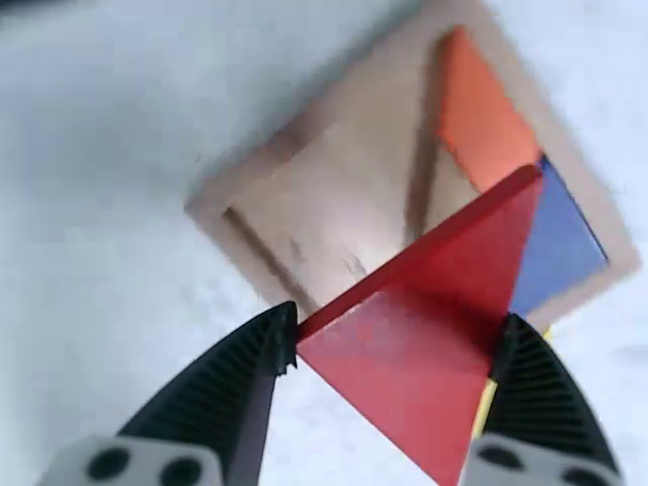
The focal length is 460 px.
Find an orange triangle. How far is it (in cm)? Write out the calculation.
Position in the image: (481, 112)
Opposite edges: (436, 132), (503, 89)
Apparent size = √((503 - 436)² + (132 - 89)²) = 80 px
Real size ≈ 2.4 cm
Distance = focal length × real size / apparent size = 460 × 2.4 / 80 = 13.8 cm
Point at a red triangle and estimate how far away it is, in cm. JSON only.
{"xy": [425, 376], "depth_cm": 12.7}
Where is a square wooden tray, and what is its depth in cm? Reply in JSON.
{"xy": [305, 142], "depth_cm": 15.4}
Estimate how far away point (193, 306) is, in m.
0.17
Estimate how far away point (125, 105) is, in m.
0.15
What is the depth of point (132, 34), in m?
0.14
